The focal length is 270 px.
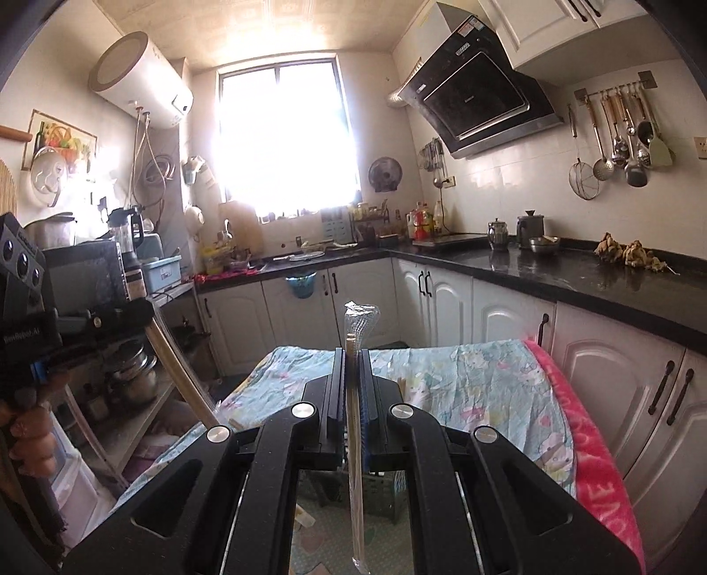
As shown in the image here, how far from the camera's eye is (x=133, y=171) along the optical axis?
118.1 centimetres

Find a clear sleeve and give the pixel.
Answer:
(354, 442)

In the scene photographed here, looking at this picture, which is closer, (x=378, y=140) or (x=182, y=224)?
(x=182, y=224)

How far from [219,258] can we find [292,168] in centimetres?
94.0

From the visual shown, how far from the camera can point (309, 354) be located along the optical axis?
796 millimetres

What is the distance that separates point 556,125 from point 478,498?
1375 mm

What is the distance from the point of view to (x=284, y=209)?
6.879 feet

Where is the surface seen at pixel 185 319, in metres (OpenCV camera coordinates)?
(-1.062, 0.182, 1.504)

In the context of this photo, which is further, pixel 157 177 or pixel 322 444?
pixel 157 177

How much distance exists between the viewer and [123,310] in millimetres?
118

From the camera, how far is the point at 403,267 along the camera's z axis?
157.7 centimetres

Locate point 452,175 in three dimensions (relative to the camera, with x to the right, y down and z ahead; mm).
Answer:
(727, -829, 1741)

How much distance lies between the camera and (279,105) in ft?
6.39

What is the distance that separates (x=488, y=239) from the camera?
1288 mm

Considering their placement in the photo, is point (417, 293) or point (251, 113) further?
point (251, 113)

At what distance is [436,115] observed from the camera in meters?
1.37

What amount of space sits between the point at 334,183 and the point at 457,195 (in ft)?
3.27

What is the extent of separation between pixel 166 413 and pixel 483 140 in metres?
2.15
